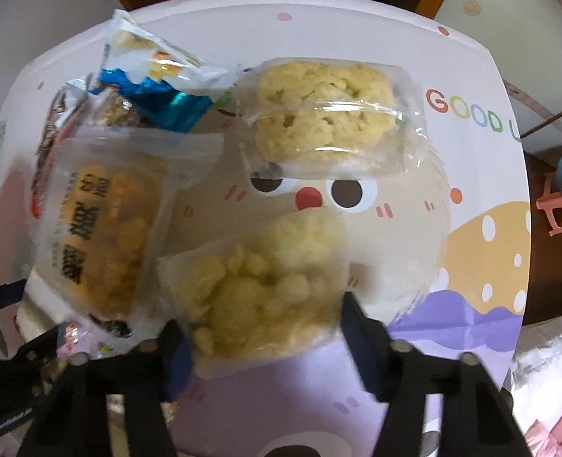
I'm trying to tell which is farther from the camera, pixel <436, 340> or pixel <121, 209>.
A) pixel <436, 340> B) pixel <121, 209>
A
I'm trying to tell which is farther from the camera, pixel <72, 216> or pixel <257, 376>.
A) pixel <72, 216> B) pixel <257, 376>
B
I'm trying to tell which is farther from the camera, pixel <255, 320> or pixel <254, 212>.
A) pixel <254, 212> B) pixel <255, 320>
A
How far is pixel <159, 232> from me, looking through this camera?
A) 0.049 m B) 0.010 m C) 0.105 m D) 0.023 m
C
If you stretched a string from pixel <121, 209> straight to pixel <72, 216>, how long would it be?
A) 0.017 m B) 0.032 m
B
